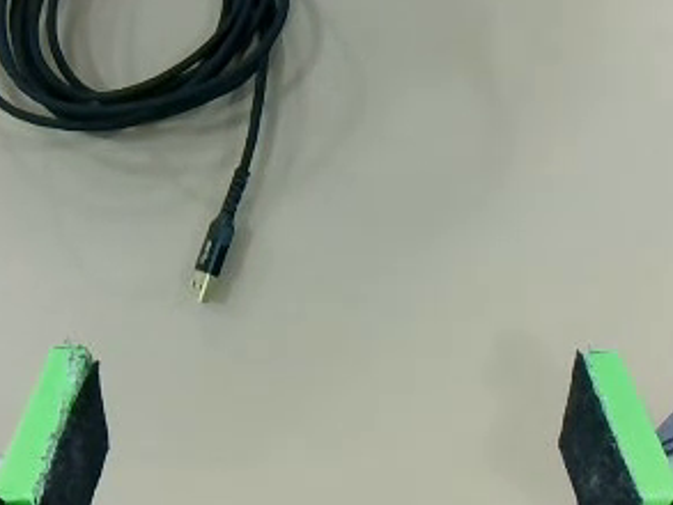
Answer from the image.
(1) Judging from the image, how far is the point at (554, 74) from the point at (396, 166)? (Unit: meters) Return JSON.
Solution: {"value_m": 0.083}
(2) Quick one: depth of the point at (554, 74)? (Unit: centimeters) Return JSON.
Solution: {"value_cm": 35.4}
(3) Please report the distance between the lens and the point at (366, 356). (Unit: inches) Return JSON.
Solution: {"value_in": 13.5}
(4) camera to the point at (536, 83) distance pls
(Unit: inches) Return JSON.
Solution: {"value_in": 13.9}
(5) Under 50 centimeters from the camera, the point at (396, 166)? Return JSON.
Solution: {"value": true}
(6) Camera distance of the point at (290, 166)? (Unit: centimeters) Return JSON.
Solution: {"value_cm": 35.3}
